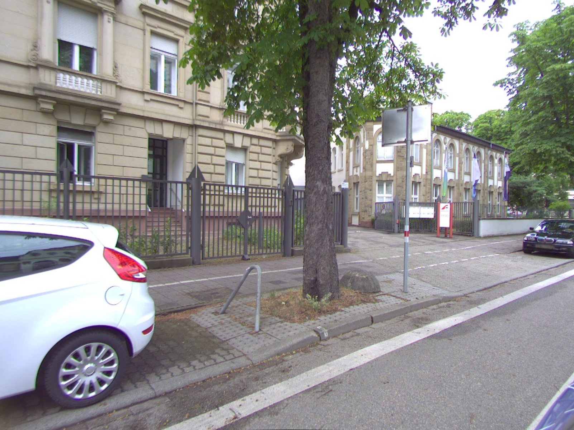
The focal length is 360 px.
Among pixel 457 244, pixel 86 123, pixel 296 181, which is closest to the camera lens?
pixel 86 123

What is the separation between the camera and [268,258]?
9907mm

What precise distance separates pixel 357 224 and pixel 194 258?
20181 mm

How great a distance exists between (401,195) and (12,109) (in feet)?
70.9

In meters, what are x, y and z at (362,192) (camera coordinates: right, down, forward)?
(5.65, -1.64, 26.29)

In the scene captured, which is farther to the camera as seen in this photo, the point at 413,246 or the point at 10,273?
the point at 413,246

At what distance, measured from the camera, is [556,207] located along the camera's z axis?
109ft

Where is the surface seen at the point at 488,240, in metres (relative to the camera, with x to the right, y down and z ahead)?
(9.88, 1.19, 17.30)

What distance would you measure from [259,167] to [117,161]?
613cm

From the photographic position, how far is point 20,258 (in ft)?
11.9

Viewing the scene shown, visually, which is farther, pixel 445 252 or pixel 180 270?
pixel 445 252

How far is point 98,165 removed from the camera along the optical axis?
41.6 ft

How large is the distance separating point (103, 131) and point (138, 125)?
4.09ft

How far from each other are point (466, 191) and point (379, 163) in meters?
11.9

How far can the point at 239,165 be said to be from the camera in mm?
16879

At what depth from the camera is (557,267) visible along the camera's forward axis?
10530mm

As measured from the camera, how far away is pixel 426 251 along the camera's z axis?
12621 mm

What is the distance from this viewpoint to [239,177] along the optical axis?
1693 cm

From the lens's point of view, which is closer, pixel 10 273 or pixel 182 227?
pixel 10 273

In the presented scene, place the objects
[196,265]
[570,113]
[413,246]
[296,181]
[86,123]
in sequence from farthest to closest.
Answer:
[296,181] > [570,113] > [413,246] > [86,123] > [196,265]

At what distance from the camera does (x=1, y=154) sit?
11.0 m

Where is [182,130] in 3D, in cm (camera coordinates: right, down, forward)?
(-426, -330, 1456)

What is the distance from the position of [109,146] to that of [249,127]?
28.5 ft
